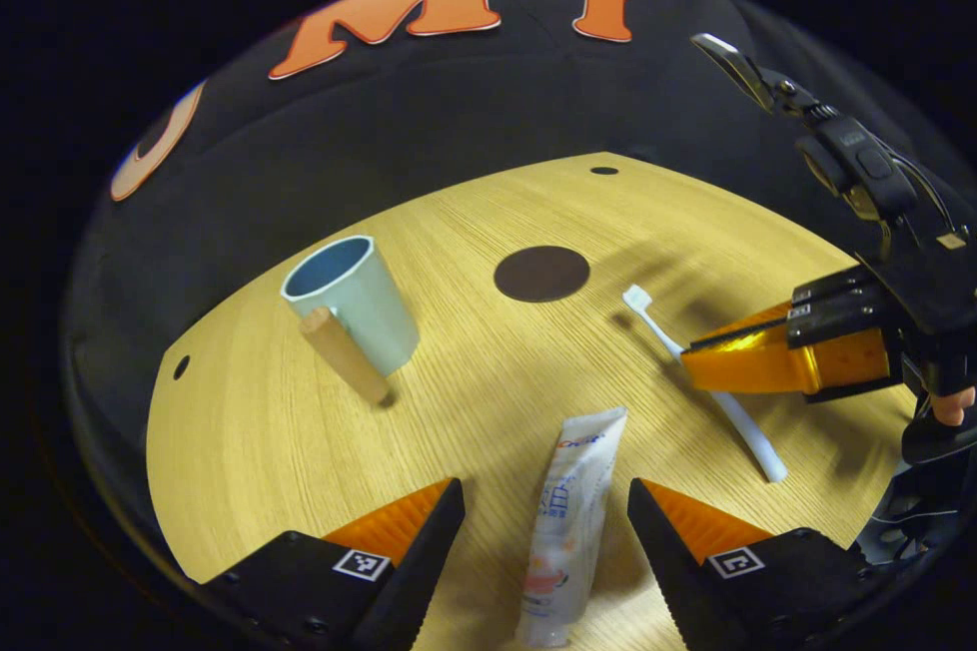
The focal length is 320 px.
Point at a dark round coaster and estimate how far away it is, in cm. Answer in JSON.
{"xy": [542, 272], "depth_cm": 27.4}
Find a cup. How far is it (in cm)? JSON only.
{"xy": [339, 282], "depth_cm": 15.6}
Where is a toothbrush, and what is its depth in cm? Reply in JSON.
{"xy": [636, 297], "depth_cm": 19.8}
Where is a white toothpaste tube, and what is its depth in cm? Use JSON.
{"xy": [560, 559], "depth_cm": 12.4}
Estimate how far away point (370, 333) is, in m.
0.191
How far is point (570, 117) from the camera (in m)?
0.449
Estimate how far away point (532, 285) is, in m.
0.264
